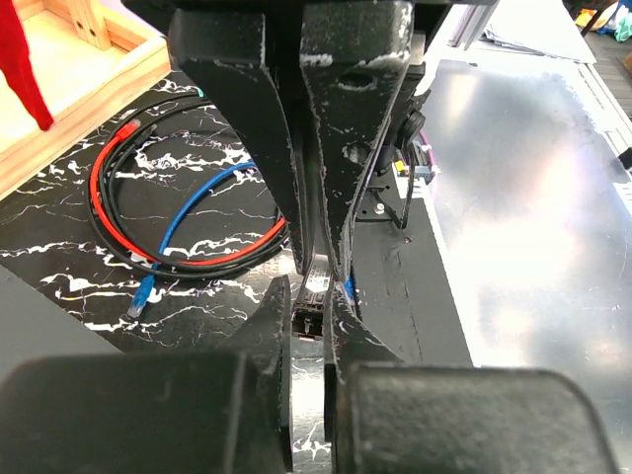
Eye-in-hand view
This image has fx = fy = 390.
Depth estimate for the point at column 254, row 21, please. 7.6 cm
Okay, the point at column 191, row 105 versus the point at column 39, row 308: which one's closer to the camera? the point at column 39, row 308
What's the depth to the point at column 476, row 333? 44.5 cm
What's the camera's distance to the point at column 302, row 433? 36.5 cm
